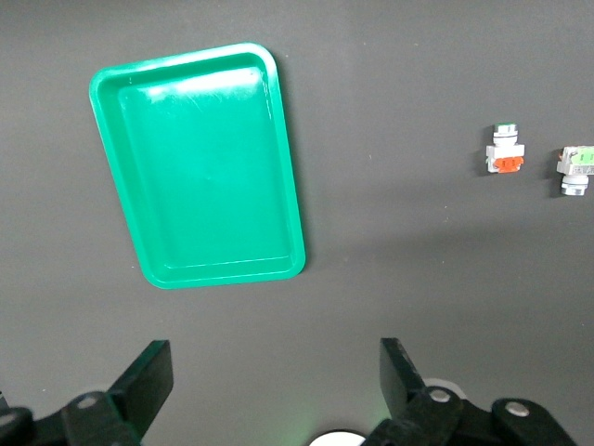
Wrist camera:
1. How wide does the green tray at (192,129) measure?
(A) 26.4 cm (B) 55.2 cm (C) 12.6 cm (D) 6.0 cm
A
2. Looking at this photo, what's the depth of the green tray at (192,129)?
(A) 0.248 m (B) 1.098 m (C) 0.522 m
C
